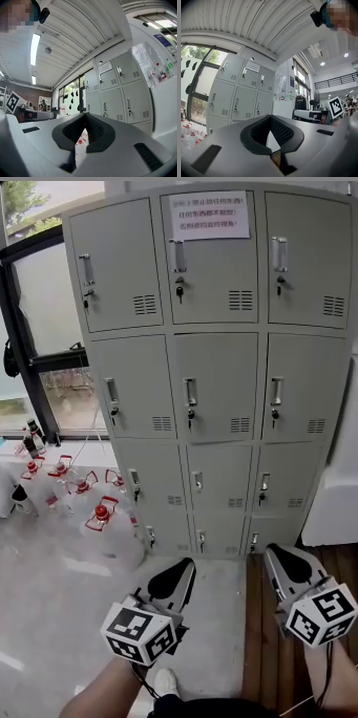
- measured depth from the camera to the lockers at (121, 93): 0.56 m
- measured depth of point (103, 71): 0.75 m
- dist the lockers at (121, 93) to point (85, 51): 1.79 m
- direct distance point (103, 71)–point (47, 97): 4.56 m
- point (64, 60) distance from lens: 1.87 m
